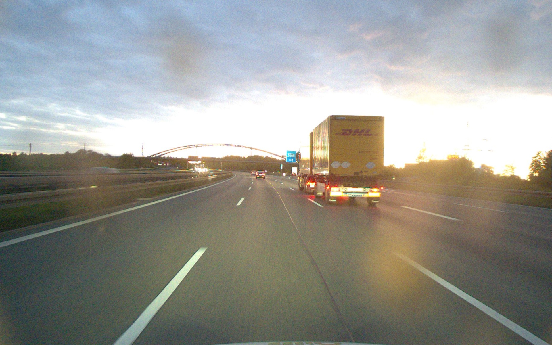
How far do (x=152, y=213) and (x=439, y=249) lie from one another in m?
9.97

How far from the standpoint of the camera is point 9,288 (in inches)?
229

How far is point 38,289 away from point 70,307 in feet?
3.42

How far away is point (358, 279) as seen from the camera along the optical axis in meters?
6.48

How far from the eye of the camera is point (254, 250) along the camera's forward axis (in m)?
8.81

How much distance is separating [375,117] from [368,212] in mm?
4655

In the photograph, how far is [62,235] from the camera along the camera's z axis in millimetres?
10235

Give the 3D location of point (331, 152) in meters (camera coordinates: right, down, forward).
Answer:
(2.27, -0.73, 20.55)

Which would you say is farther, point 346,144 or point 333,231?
point 346,144

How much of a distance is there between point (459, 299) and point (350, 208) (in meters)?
13.6

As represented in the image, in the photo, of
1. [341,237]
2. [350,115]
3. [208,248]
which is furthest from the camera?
[350,115]

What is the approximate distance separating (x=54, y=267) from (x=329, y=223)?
8.09 m

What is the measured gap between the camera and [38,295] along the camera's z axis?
5507mm

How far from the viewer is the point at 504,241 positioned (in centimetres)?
1023

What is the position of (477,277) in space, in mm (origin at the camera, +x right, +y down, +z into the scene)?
(2845, 1483, 6689)

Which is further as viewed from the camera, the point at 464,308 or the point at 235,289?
the point at 235,289

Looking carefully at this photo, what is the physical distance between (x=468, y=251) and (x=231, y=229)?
228 inches

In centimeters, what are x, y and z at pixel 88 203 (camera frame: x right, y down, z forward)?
(-718, 121, 1733)

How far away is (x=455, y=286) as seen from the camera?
20.3 feet

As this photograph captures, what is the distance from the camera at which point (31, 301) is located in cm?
533

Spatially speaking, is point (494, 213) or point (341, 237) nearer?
point (341, 237)

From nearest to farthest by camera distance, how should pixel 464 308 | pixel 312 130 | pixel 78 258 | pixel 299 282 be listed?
pixel 464 308 → pixel 299 282 → pixel 78 258 → pixel 312 130

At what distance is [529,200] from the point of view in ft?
80.1
